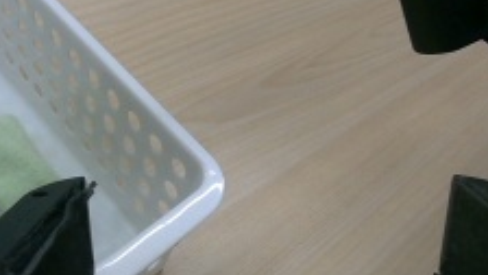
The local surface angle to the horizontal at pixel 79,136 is 85°.
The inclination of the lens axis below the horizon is 45°.
